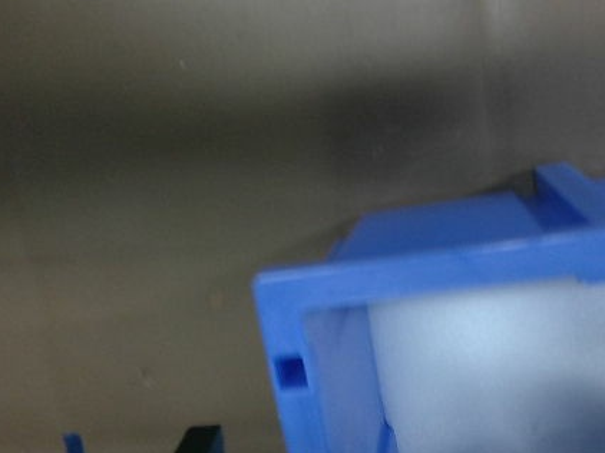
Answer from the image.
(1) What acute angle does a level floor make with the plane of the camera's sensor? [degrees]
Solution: 17
